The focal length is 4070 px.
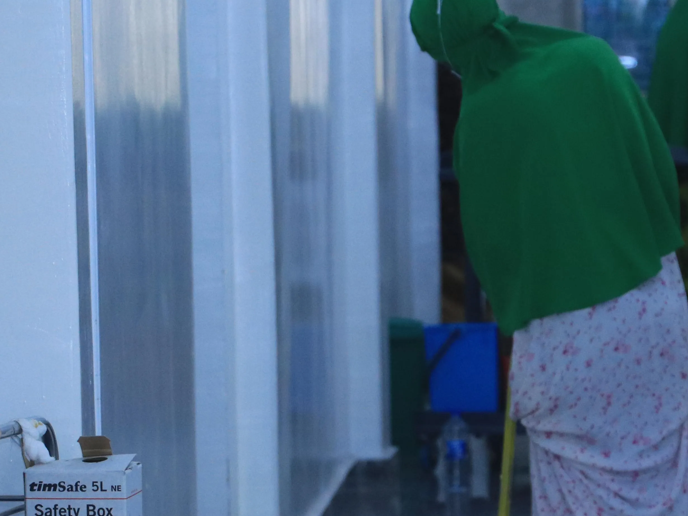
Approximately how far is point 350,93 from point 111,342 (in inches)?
304

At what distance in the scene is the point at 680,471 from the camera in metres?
8.34

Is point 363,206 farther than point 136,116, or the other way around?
point 363,206

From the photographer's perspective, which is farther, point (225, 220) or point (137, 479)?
point (225, 220)

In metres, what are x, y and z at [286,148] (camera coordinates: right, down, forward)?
(-0.14, -0.28, 10.28)

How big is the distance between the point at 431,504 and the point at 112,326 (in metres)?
7.48

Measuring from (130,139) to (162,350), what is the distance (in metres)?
0.62

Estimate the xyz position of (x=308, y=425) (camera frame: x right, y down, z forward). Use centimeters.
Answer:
(-11, 53, 1301)

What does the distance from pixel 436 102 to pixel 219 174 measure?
337 inches

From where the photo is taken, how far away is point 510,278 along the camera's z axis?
27.3ft

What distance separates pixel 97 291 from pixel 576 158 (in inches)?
63.6

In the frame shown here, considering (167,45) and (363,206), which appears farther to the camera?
(363,206)

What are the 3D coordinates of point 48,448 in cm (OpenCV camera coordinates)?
(-44, 28, 608)

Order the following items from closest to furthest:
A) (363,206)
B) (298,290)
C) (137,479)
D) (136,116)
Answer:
(137,479), (136,116), (298,290), (363,206)

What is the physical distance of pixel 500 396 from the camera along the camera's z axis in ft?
51.8

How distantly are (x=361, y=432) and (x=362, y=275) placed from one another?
0.79 metres

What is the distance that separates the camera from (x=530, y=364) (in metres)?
8.24

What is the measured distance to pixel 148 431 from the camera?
7697mm

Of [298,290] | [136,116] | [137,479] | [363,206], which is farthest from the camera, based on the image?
[363,206]

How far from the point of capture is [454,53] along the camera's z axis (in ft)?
26.9

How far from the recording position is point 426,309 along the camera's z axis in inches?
694

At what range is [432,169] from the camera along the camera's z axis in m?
17.3

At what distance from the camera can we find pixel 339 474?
48.2ft
